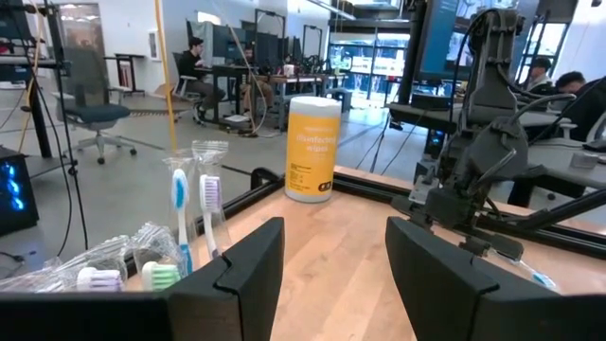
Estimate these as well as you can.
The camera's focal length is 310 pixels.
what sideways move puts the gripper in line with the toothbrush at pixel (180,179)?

Left 10.9cm.

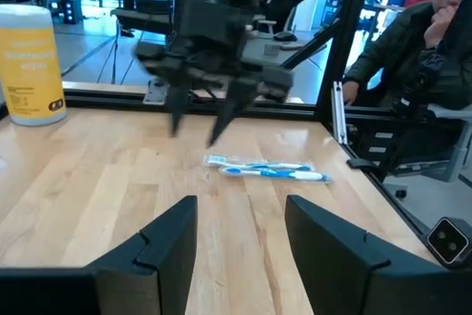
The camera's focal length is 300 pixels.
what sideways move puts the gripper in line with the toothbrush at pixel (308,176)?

Right 15.3cm.

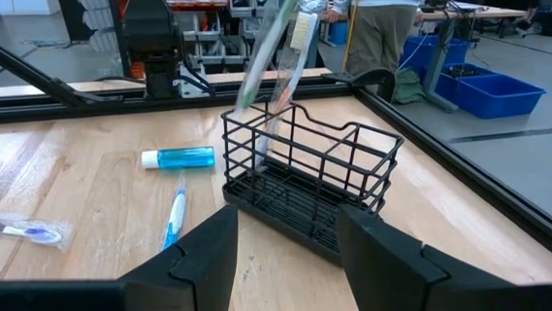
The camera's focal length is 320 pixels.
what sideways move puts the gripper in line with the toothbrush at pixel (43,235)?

Left 21.2cm.

